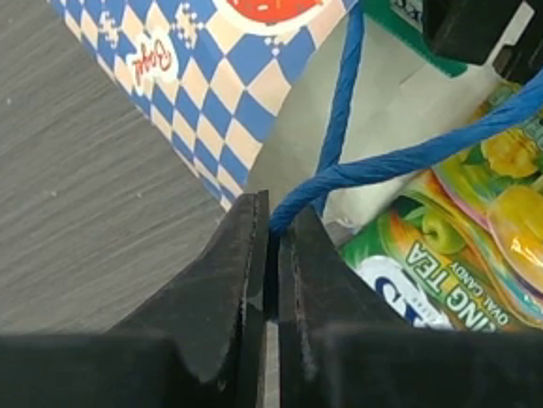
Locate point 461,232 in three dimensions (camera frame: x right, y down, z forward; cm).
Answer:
(8.9, 1.3, 34.6)

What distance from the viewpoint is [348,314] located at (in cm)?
8.8

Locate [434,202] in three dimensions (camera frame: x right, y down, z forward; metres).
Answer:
(0.078, -0.001, 0.353)

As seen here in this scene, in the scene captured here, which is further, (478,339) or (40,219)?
(40,219)

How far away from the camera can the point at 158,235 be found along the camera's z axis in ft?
1.470

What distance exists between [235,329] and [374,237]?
0.956ft

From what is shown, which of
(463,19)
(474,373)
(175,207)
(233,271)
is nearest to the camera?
(474,373)

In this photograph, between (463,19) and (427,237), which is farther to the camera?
(427,237)

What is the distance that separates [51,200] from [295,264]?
402 mm

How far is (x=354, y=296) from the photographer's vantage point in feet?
0.310

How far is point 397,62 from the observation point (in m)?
0.379

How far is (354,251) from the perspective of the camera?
0.376m

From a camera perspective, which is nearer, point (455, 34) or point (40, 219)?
point (455, 34)

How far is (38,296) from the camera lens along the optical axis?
1.604ft

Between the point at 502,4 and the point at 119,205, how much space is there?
291 mm

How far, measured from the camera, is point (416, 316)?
356 mm

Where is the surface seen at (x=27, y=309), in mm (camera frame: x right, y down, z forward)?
(-160, 68, 493)

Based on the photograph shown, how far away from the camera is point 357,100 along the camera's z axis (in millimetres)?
389

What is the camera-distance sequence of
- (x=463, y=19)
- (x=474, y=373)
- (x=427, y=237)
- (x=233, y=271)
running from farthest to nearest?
(x=427, y=237) → (x=463, y=19) → (x=233, y=271) → (x=474, y=373)

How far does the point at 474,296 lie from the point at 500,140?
0.072m

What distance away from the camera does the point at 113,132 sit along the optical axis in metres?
0.456

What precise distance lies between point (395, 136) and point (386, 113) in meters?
0.013
